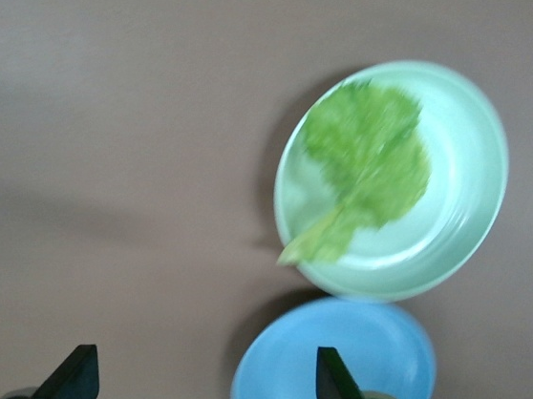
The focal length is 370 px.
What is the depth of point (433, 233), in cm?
34.0
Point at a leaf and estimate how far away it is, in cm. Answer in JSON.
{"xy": [359, 133], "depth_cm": 29.6}
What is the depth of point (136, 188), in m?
0.316
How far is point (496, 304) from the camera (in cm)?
37.4
